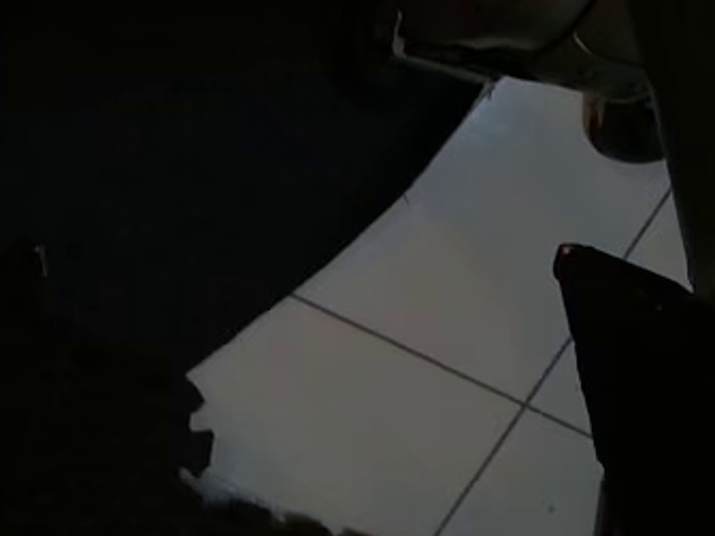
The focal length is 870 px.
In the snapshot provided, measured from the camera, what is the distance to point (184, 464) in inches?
24.30

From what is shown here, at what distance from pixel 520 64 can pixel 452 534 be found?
0.53 metres

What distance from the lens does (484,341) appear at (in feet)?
2.29

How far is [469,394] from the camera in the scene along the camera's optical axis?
0.71 metres

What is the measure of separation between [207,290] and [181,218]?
55 mm

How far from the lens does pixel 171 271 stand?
0.59 meters

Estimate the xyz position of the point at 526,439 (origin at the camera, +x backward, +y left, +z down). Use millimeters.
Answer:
(-746, -134, 137)

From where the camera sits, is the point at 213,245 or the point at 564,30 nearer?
the point at 564,30

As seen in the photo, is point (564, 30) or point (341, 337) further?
point (341, 337)

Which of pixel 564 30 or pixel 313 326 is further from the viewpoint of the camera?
pixel 313 326

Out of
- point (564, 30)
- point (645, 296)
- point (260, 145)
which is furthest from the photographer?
point (260, 145)

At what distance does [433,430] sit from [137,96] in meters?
0.36

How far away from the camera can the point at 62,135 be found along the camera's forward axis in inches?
21.30

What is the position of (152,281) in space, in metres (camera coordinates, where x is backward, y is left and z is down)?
(-0.591, 0.141, 0.010)

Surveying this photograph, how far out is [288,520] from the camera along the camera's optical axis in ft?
2.33

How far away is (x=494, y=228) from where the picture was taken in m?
0.66

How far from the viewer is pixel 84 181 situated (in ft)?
1.83

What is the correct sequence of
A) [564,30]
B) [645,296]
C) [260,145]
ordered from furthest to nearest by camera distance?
[260,145], [564,30], [645,296]

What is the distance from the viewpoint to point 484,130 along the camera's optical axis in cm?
63.3

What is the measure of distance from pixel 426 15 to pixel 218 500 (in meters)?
0.43

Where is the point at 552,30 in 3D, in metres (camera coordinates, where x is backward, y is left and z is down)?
(-0.285, -0.063, -0.077)

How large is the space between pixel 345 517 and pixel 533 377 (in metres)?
0.19

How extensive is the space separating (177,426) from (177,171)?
18.4 cm
